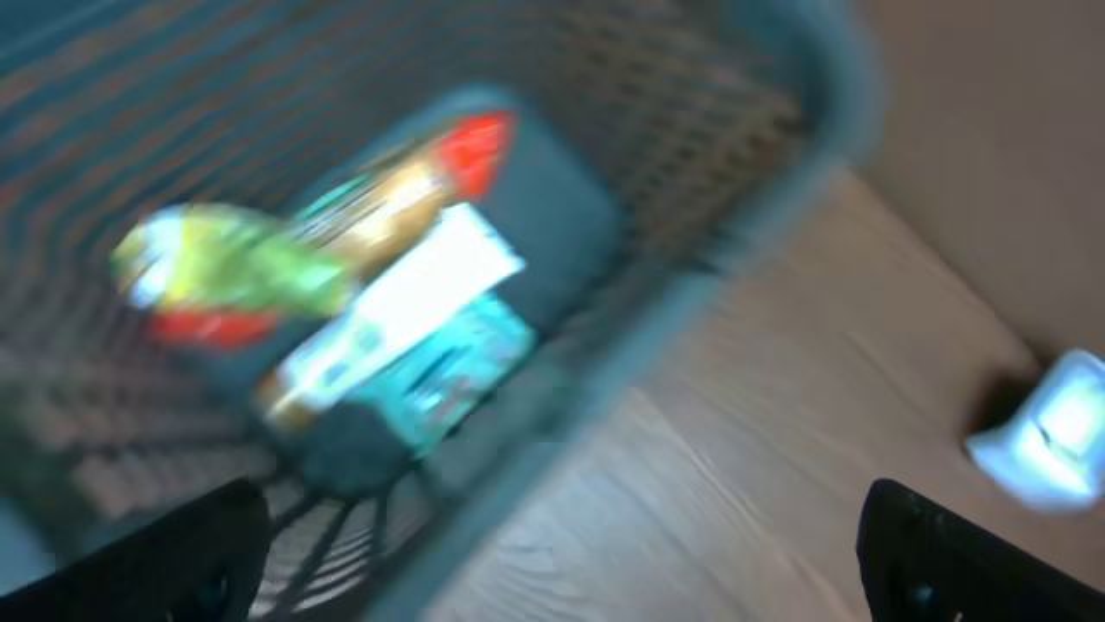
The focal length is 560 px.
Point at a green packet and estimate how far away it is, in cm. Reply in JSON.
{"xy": [423, 391], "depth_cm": 43.0}
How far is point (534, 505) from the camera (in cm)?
48.0
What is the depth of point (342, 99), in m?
0.413
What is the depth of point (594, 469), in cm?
50.0
